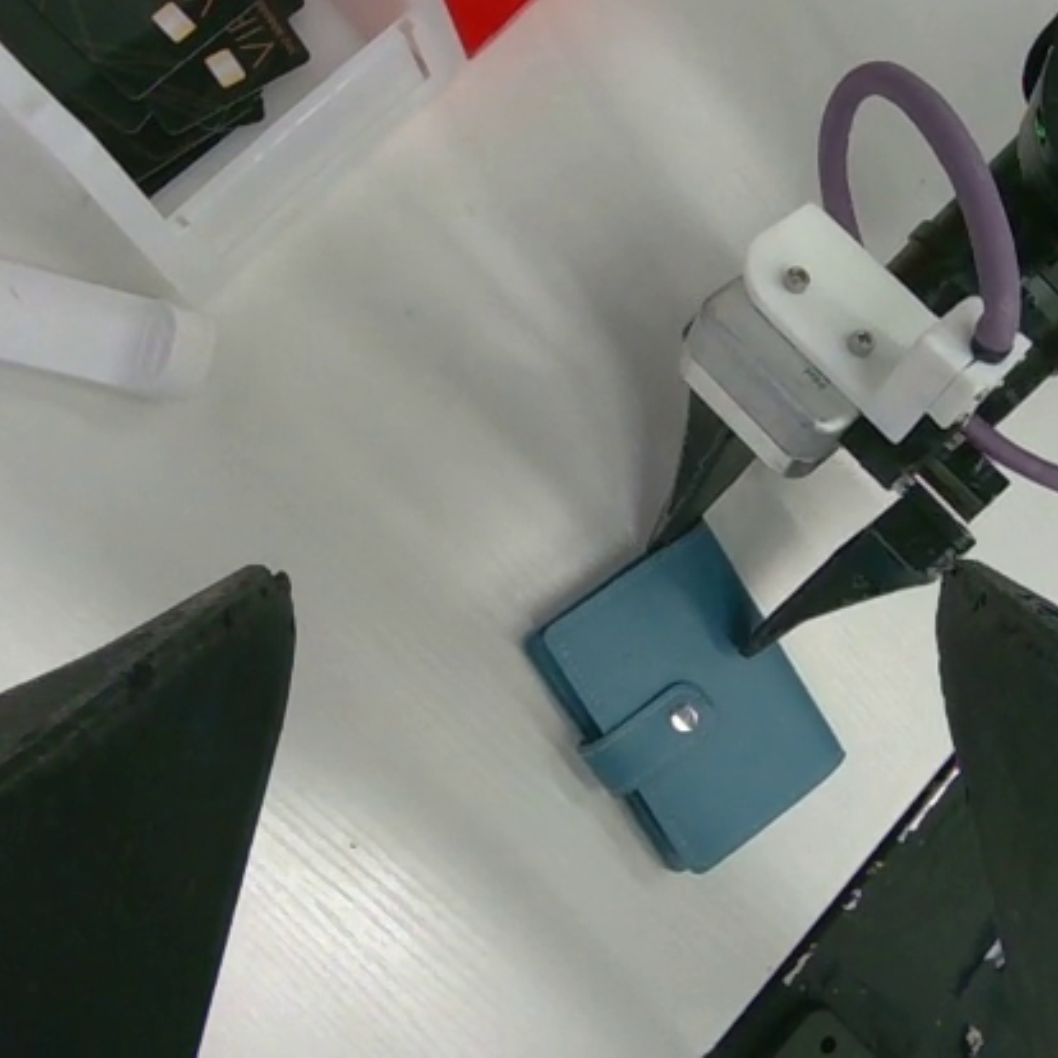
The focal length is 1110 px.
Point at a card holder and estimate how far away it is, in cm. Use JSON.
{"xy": [709, 744], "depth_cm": 38.6}
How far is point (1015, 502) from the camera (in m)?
0.455
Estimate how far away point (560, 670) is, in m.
0.376
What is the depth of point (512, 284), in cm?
39.3
